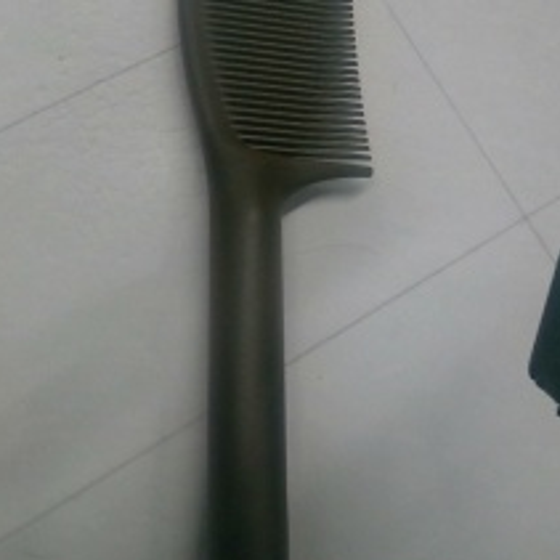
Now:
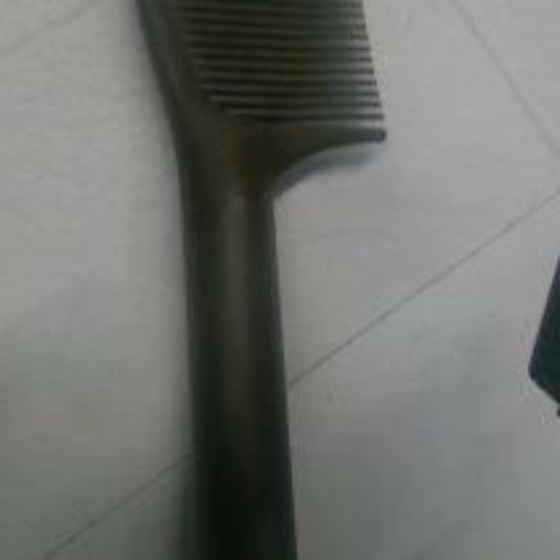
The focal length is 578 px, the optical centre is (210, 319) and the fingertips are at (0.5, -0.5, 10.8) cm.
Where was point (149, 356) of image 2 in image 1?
[175, 335]
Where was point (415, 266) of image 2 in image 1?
[393, 277]
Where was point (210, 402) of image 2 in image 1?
[223, 370]
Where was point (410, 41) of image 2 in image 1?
[394, 102]
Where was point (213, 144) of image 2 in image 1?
[237, 168]
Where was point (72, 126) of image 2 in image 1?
[127, 150]
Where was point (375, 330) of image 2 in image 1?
[359, 325]
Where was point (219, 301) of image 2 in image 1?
[235, 290]
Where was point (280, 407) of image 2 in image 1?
[279, 385]
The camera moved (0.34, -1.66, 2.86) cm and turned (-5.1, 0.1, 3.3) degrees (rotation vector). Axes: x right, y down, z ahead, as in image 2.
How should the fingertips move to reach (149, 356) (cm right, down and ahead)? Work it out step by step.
In image 1: (175, 335)
Lens distortion: small
Corrected for the turn = (175, 335) rotated by (5.1, -0.1, -3.3) degrees = (173, 286)
Shift in y = 286 − 356 = -70 px
Pixels from centre = 286 − 319 = -33 px
Depth = (focal length × move down − pixels from centre × move ahead) ÷ shift = (578 × (-1.66) − (-33) × 2.86) ÷ (-70) = (-959.48 − (-94.38)) ÷ (-70) = -865.1 ÷ (-70) = 12.4 cm
Right of the camera = (x − centre x) × depth ÷ focal length = (149 − 210) × 12.4 ÷ 578 = -1.3 cm
Down from the camera = (y − centre y) × depth ÷ focal length = (356 − 319) × 12.4 ÷ 578 = 0.8 cm
Offset = (right, down, depth) − fingertips = (-1.3, 0.8, 12.4) − (0.5, -0.5, 10.8) = (-1.8, 1.3, 1.6) cm
Would closing now pinch that exact spot? maybe
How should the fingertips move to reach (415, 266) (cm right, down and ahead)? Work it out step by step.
In image 1: (393, 277)
Lens distortion: small
Corrected for the turn = (393, 277) rotated by (5.1, -0.1, -3.3) degrees = (390, 214)
Shift in y = 214 − 266 = -52 px
Pixels from centre = 214 − 319 = -105 px
Depth = (focal length × move down − pixels from centre × move ahead) ÷ shift = (578 × (-1.66) − (-105) × 2.86) ÷ (-52) = (-959.48 − (-300.3)) ÷ (-52) = -659.18 ÷ (-52) = 12.7 cm
Right of the camera = (x − centre x) × depth ÷ focal length = (415 − 210) × 12.7 ÷ 578 = 4.5 cm
Down from the camera = (y − centre y) × depth ÷ focal length = (266 − 319) × 12.7 ÷ 578 = -1.2 cm
Offset = (right, down, depth) − fingertips = (4.5, -1.2, 12.7) − (0.5, -0.5, 10.8) = (4.0, -0.7, 1.9) cm
Would closing now pinch that exact spot? no
